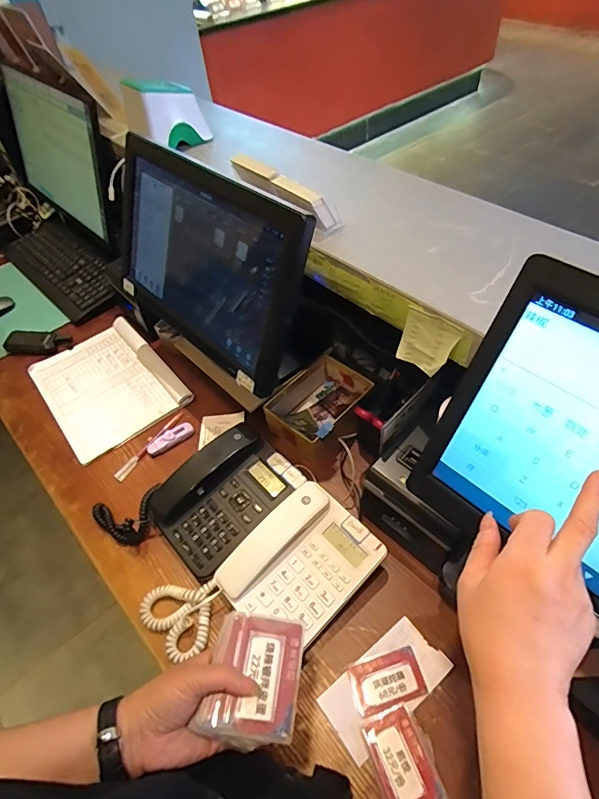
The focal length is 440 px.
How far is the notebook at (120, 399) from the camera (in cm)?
86.8
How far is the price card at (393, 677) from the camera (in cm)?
53.9
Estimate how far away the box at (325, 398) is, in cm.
76.9
